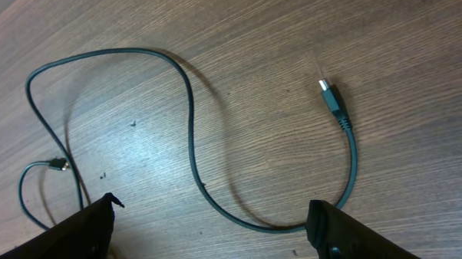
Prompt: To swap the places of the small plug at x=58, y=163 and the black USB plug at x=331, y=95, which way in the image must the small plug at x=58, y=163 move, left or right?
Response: right

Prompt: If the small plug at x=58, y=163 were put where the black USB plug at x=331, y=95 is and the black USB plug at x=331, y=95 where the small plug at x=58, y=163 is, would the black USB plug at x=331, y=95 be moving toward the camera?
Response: no

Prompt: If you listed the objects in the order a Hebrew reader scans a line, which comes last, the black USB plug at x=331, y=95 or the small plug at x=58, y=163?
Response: the small plug

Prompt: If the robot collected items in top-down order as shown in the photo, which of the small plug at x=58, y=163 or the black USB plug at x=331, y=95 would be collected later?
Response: the small plug

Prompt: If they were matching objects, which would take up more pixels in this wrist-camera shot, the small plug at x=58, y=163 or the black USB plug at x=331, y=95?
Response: the black USB plug

